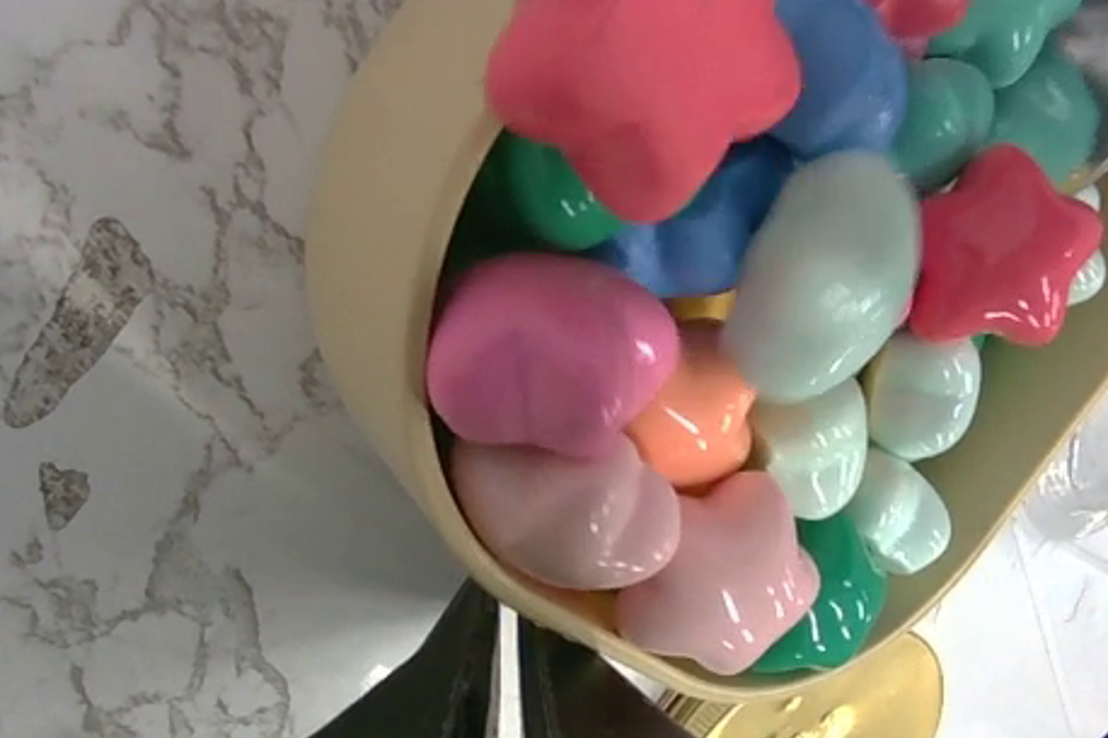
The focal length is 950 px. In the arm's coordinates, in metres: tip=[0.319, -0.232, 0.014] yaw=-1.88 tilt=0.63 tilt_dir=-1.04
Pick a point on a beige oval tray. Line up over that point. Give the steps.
Beige oval tray: pixel (414, 131)
Spot straight below the gripper: (490, 576)
Error right in the picture ≈ -0.023 m
Error up in the picture ≈ 0.072 m
Picture right, in the arm's axes = (cos(yaw), sin(yaw)) = (cos(-1.88), sin(-1.88)) = (-0.304, -0.953)
Picture up, in the arm's axes = (-sin(yaw), cos(yaw)) = (0.953, -0.304)
Move = error right · picture right + error up · picture up = -0.023 · (-0.304, -0.953) + 0.072 · (0.953, -0.304) = (0.076, 0.000) m
New position = tip + move = (0.319, -0.232) + (0.076, 0.000) = (0.395, -0.232) m
Length of the move = √(0.076² + 0.000²) = 0.076 m
Already lined up (within 0.02 m)? 0.076 ≥ 0.02, so no
